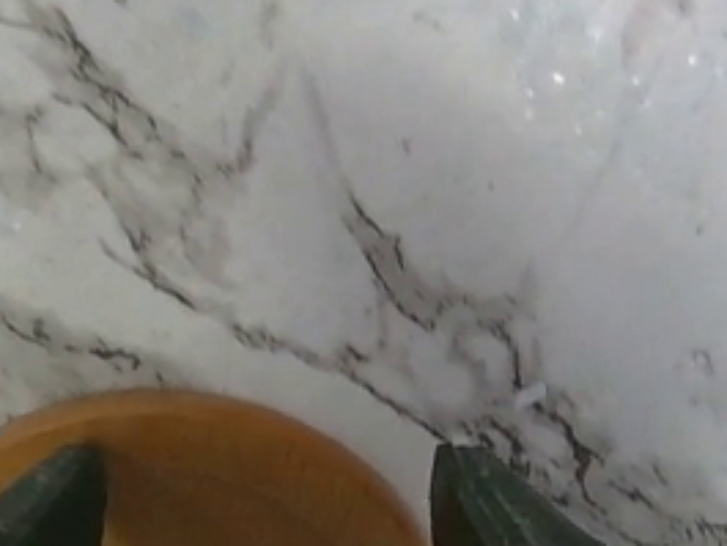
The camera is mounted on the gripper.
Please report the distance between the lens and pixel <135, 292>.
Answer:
0.150 m
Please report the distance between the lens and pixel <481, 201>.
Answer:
0.149 m
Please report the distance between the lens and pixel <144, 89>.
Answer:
0.142 m
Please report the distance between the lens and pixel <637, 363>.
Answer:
0.157 m
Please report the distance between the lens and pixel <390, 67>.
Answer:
0.142 m
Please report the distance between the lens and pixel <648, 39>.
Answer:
0.143 m
